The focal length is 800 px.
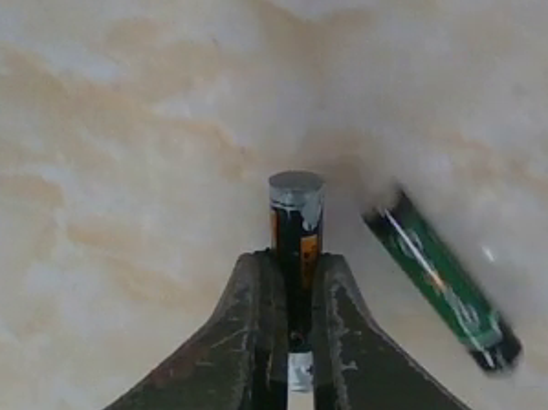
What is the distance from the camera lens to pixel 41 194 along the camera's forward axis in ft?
0.53

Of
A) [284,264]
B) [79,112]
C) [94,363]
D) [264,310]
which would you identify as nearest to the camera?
[264,310]

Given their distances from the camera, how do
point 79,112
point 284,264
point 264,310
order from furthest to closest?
point 79,112, point 284,264, point 264,310

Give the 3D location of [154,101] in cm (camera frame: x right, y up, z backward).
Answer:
(-2.3, 2.0, -15.3)

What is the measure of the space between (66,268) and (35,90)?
0.123ft

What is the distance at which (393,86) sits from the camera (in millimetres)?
148

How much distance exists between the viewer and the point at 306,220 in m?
0.14

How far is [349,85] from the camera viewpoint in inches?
5.83

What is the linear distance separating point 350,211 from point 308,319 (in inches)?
1.54

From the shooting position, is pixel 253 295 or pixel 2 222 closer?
pixel 253 295

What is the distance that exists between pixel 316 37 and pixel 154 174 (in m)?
0.04

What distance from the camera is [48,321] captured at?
17.2cm

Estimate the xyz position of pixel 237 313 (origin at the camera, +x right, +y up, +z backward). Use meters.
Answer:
(-0.005, -0.015, -0.108)

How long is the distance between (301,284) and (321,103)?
0.04 meters

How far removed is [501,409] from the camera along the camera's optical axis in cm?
17.2

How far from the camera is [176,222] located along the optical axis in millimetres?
162

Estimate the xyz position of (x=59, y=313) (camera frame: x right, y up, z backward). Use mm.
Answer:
(-45, -23, -172)

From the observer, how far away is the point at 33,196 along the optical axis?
162mm

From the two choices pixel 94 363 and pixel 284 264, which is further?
pixel 94 363

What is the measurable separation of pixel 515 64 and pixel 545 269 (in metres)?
0.04

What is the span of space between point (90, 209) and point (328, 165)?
49 mm

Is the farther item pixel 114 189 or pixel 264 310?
pixel 114 189

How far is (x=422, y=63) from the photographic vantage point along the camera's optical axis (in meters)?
0.14
